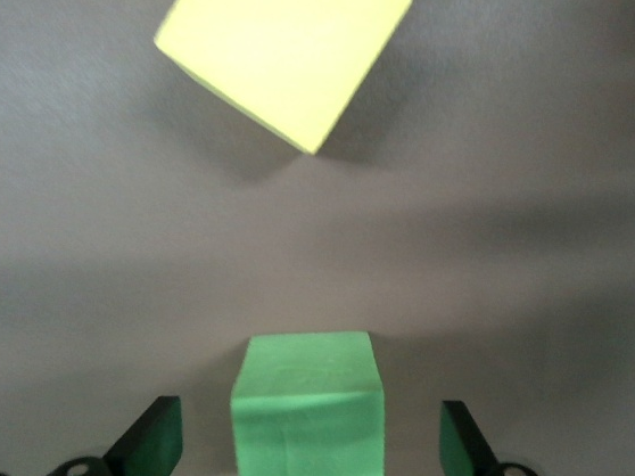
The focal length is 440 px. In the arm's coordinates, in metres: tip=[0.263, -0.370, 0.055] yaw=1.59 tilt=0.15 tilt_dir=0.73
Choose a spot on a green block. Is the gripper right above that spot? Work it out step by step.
Green block: pixel (308, 392)
Where the gripper would land: (310, 406)
Offset right in the image ≈ 0.000 m
Offset up in the image ≈ 0.005 m
Image right, in the arm's axes = (cos(yaw), sin(yaw)) = (cos(1.59), sin(1.59)) = (-0.019, 1.000)
Image up, in the arm's axes = (-sin(yaw), cos(yaw)) = (-1.000, -0.019)
Move = offset right × image right + offset up × image up = 0.000 × (-0.019, 1.000) + 0.005 × (-1.000, -0.019) = (-0.005, 0.000) m
Goal = tip + move = (0.263, -0.370) + (-0.005, 0.000) = (0.258, -0.370) m
Distance to move = √((-0.005)² + 0.000²) = 0.005 m
Lined up (within 0.02 m)? 0.005 < 0.02, so yes
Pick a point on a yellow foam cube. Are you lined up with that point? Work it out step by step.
Yellow foam cube: pixel (286, 48)
Where the gripper would land: (310, 406)
Offset right in the image ≈ -0.004 m
Offset up in the image ≈ 0.131 m
Image right, in the arm's axes = (cos(yaw), sin(yaw)) = (cos(1.59), sin(1.59)) = (-0.019, 1.000)
Image up, in the arm's axes = (-sin(yaw), cos(yaw)) = (-1.000, -0.019)
Move = offset right × image right + offset up × image up = -0.004 × (-0.019, 1.000) + 0.131 × (-1.000, -0.019) = (-0.131, -0.006) m
Goal = tip + move = (0.263, -0.370) + (-0.131, -0.006) = (0.132, -0.376) m
Distance to move = √((-0.131)² + (-0.006)²) = 0.131 m
Lined up (within 0.02 m)? 0.131 ≥ 0.02, so no
